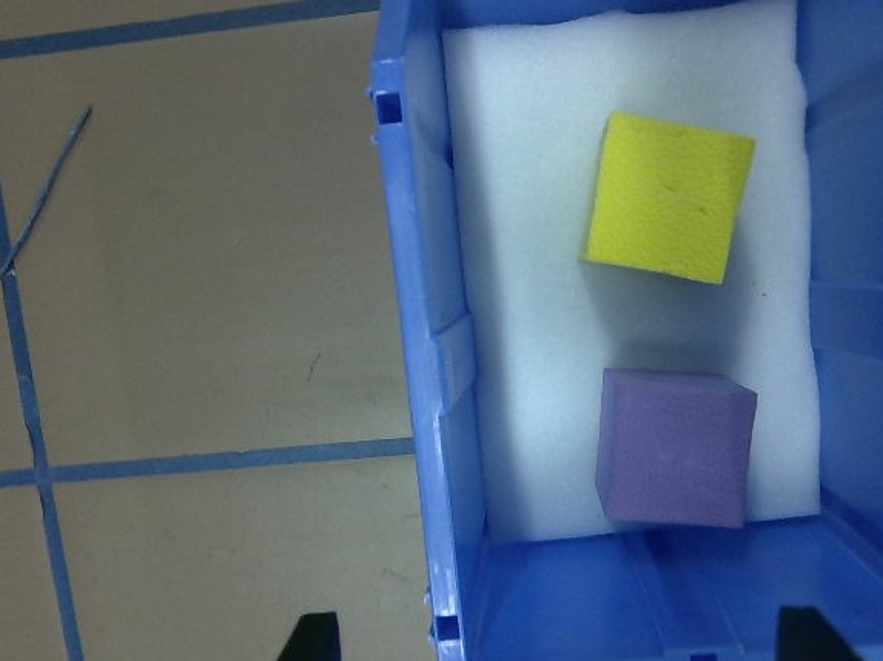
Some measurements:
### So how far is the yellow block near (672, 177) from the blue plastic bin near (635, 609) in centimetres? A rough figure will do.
18 cm.

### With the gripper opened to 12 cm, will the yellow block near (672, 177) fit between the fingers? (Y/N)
Y.

